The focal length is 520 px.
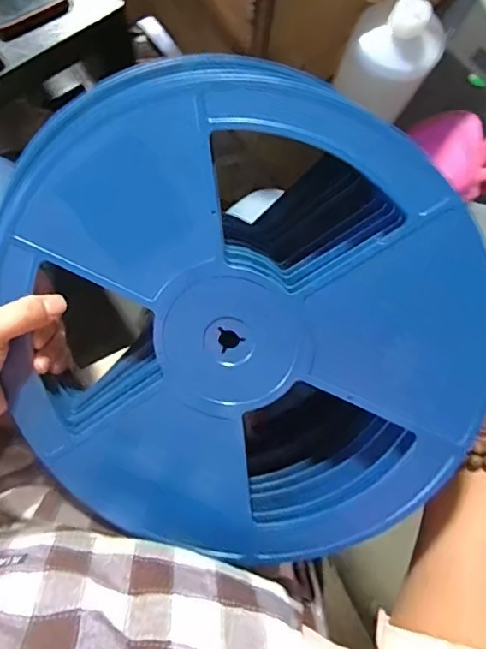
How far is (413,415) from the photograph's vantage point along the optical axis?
1.140 ft

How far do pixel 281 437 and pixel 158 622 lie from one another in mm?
183

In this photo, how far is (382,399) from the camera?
13.65 inches

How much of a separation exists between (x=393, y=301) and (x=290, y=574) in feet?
0.795

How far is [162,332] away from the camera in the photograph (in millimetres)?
345

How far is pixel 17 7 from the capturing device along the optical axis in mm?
411

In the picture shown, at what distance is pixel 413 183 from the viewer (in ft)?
0.978

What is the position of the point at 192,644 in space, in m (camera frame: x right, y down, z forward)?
(-0.026, 0.153, 0.286)

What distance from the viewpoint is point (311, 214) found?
0.387 meters

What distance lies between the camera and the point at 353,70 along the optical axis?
543mm

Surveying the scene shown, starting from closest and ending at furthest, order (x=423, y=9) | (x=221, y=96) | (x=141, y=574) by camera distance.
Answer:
1. (x=221, y=96)
2. (x=141, y=574)
3. (x=423, y=9)

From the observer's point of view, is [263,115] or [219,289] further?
[219,289]

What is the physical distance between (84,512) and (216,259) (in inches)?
9.04

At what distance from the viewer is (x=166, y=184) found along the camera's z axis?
31.0 cm

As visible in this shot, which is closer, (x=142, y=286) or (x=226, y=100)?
(x=226, y=100)

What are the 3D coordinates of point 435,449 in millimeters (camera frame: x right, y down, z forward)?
(121, 75, 358)

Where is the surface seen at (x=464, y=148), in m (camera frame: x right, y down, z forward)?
(0.248, -0.201, 0.573)

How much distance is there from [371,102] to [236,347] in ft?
1.259

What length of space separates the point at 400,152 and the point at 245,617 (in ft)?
0.887

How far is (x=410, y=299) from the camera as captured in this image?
324 millimetres

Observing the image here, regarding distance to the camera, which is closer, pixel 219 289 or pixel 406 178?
pixel 406 178

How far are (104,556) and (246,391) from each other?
129 mm

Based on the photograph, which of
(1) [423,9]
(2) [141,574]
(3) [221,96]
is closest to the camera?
(3) [221,96]
